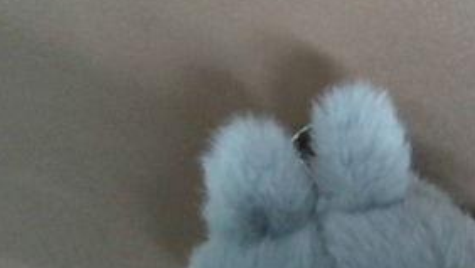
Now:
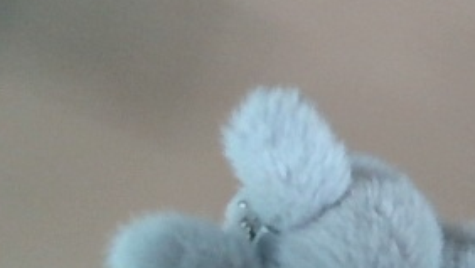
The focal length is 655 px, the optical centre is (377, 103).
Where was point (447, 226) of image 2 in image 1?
moved
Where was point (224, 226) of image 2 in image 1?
moved
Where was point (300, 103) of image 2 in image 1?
moved
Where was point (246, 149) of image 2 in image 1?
moved
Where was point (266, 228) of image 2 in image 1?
moved
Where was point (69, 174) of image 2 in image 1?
out of view
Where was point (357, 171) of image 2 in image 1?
moved
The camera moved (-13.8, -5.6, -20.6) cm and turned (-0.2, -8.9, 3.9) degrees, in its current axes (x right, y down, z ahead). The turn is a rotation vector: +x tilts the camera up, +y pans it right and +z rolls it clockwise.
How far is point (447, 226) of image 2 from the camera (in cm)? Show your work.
Same point in image 1: it moved, so can't triangulate
Depth ≈ 15.2 cm
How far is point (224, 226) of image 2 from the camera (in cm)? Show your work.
Same point in image 1: it moved, so can't triangulate
Depth ≈ 13.1 cm
